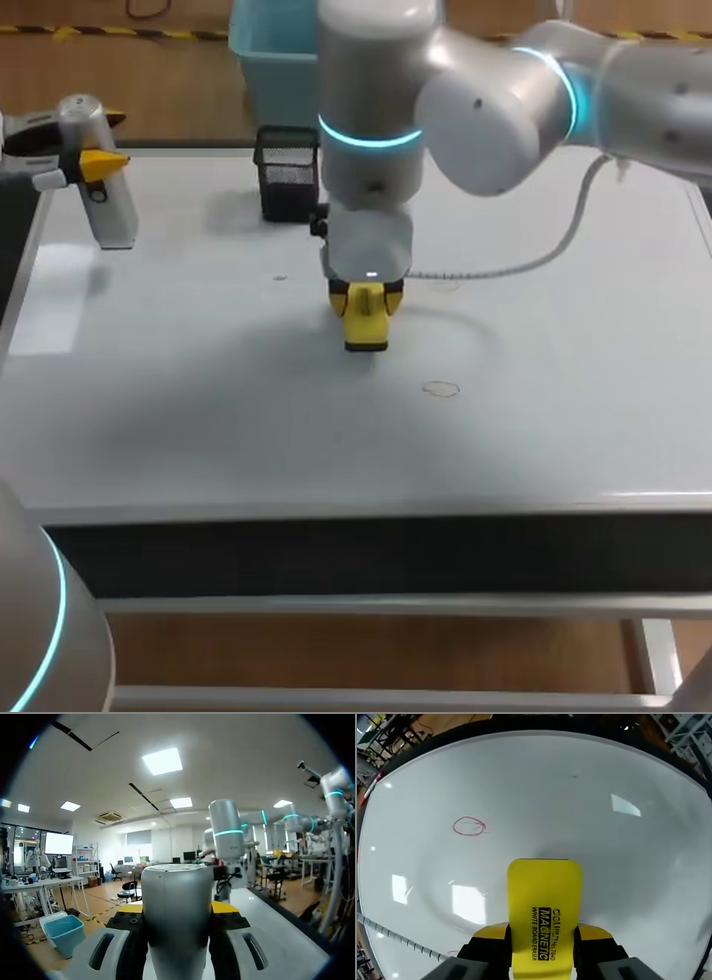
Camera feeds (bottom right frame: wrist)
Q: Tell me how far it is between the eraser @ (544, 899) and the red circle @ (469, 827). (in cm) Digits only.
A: 11.6
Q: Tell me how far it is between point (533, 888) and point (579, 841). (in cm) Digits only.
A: 7.9
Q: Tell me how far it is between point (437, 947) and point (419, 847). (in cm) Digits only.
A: 13.4
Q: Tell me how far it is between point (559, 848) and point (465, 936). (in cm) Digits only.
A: 14.5
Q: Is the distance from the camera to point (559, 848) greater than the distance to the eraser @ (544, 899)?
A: yes
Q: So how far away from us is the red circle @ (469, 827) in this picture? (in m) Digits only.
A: 0.153
